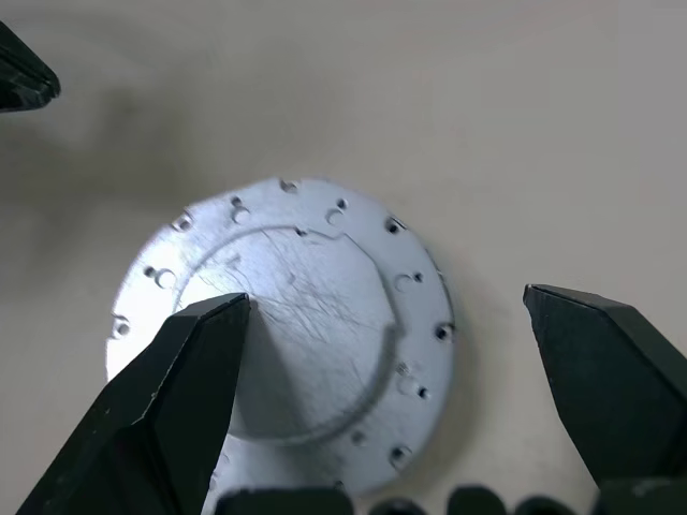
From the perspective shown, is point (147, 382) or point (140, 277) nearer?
point (147, 382)

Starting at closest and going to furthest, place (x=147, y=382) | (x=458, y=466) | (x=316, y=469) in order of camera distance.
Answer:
(x=147, y=382) < (x=316, y=469) < (x=458, y=466)

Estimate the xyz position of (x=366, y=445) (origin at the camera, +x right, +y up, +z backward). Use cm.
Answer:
(0.5, -4.2, -9.4)

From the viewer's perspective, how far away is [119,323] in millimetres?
111

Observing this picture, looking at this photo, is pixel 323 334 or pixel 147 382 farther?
pixel 323 334

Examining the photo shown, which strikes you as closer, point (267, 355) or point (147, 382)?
point (147, 382)

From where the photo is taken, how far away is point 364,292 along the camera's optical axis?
0.334 ft

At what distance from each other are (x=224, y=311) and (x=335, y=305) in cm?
2.6

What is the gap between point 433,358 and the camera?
0.101m

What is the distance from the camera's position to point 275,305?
0.103m

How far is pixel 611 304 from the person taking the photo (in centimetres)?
8.0

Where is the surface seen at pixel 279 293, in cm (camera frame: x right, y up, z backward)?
(-1.6, -0.8, -10.4)

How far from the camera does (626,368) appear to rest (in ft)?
0.223

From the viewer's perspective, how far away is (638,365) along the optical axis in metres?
0.066

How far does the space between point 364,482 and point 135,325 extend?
70mm

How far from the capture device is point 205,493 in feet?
0.231

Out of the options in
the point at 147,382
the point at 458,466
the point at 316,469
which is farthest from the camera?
the point at 458,466

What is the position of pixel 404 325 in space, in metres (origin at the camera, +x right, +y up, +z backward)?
(0.015, -0.016, -0.103)

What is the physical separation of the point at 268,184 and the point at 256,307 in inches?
1.47

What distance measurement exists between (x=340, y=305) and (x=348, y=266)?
0.033 feet

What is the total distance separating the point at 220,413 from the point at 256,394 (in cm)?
1.8

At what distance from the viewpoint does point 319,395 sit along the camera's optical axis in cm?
9.5

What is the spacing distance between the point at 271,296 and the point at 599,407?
7.2cm
